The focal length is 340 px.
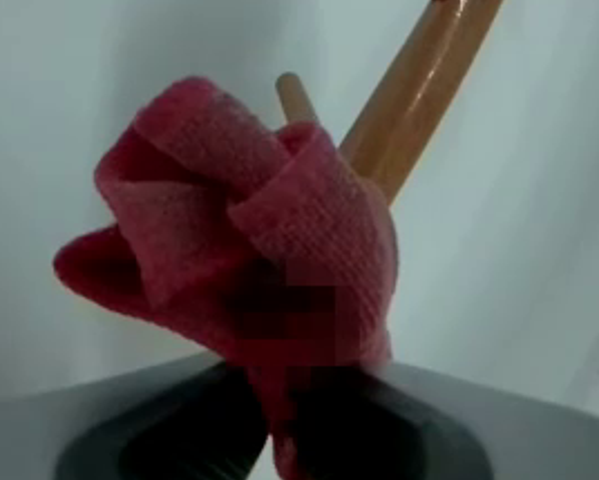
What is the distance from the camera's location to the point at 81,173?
10.68 inches

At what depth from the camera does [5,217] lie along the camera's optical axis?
0.26 meters

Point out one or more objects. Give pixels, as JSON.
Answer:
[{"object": "slanting orange-brown wooden pole", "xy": [472, 18]}, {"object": "crumpled red cloth", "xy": [233, 242]}]

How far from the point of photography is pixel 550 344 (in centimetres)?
62.9

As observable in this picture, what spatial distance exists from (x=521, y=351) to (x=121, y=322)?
674 mm

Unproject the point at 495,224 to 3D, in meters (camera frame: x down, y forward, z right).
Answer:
(-0.016, 0.455, 0.283)

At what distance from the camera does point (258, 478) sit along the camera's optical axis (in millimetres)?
441

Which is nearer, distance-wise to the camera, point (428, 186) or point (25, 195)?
point (25, 195)

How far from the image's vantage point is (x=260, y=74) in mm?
295

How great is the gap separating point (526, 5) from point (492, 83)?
14.4 centimetres

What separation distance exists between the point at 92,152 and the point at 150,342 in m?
0.20

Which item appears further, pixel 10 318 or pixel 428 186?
pixel 428 186

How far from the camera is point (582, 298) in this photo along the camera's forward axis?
0.62 meters

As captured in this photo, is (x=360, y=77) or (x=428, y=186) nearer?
(x=360, y=77)

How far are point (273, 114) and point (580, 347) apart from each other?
90.6 centimetres

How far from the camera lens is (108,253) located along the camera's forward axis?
0.09 meters

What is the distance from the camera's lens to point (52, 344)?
1.012 ft

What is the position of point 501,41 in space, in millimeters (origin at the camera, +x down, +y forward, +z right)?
(-257, 367, 278)
